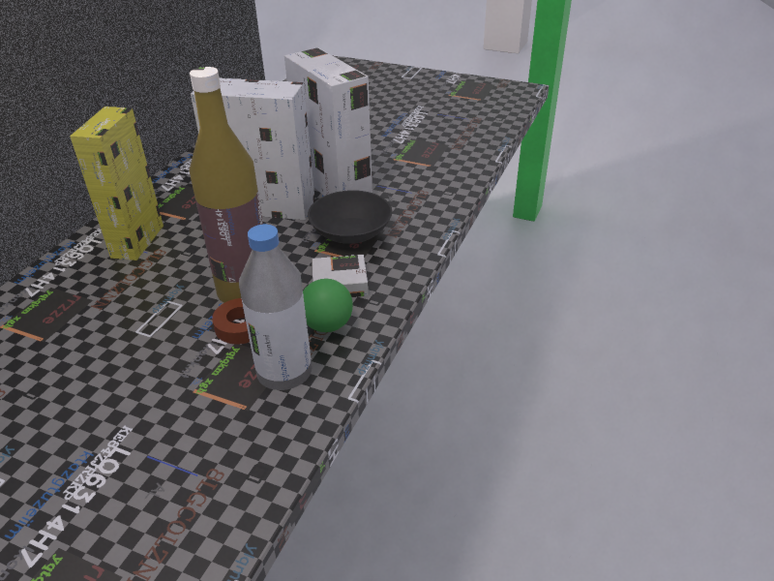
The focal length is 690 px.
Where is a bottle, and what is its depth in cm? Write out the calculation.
Pixel: (223, 187)
Edge pixels: (194, 189), (254, 175)
Size in pixels = √((254 - 194)² + (189 - 175)²) = 62 px
Physical size ≈ 7.2 cm
Depth = focal length × physical size / size in pixels = 690 × 7.2 / 62 = 80.1 cm
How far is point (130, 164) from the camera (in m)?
0.946
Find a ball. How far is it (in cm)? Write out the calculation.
Pixel: (327, 305)
Edge pixels: (325, 279), (331, 330)
Size in pixels = √((331 - 325)² + (330 - 279)²) = 51 px
Physical size ≈ 6.2 cm
Depth = focal length × physical size / size in pixels = 690 × 6.2 / 51 = 83.9 cm
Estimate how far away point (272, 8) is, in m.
4.159
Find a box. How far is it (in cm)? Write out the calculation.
Pixel: (343, 272)
Edge pixels: (312, 279), (365, 275)
Size in pixels = √((365 - 312)² + (279 - 275)²) = 53 px
Physical size ≈ 7.1 cm
Depth = focal length × physical size / size in pixels = 690 × 7.1 / 53 = 92.4 cm
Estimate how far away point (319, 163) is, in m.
1.087
